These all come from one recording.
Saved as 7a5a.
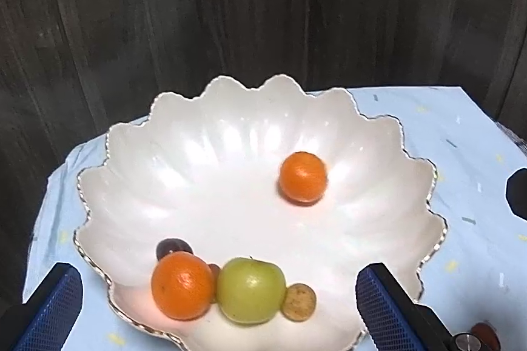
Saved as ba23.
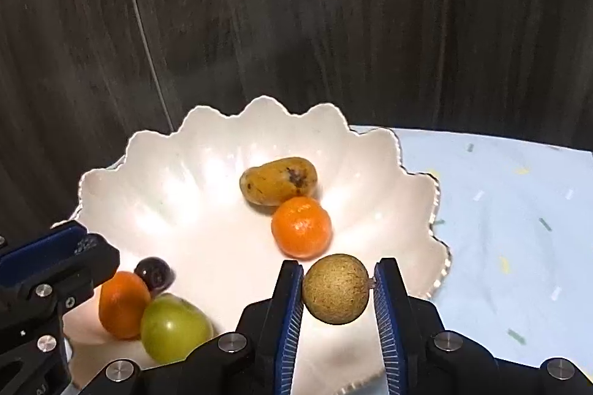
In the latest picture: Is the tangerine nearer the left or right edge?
Left.
